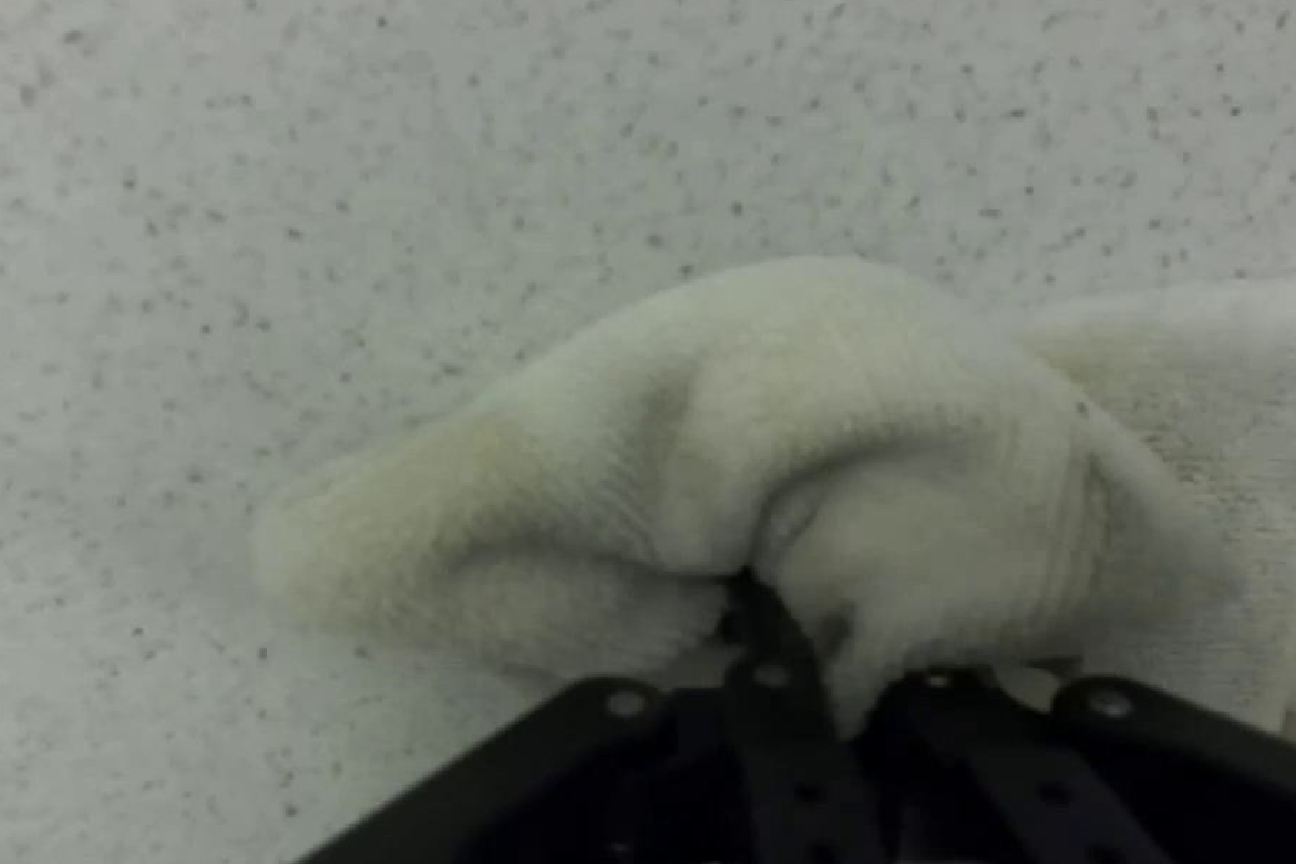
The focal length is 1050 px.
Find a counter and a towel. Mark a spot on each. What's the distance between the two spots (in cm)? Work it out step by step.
Counter: at (32, 338), depth ≈ 14.9 cm
Towel: at (818, 392), depth ≈ 13.6 cm
Difference in the image plane ≈ 10.9 cm
Depth difference = 14.9 - 13.6 = 1.3 cm
Distance = √(difference in the image plane² + depth difference²) = √(10.9² + 1.3²) = 11.0 cm
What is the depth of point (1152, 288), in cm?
15.9
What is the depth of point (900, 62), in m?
0.14
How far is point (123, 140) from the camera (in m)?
0.14
